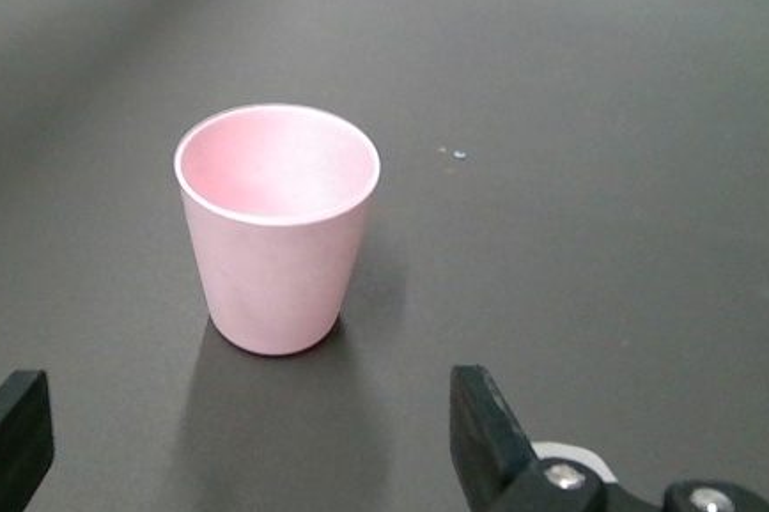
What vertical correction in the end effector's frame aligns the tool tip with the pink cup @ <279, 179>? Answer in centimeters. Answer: 4.0 up
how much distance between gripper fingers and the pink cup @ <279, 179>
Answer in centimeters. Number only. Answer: 14.3
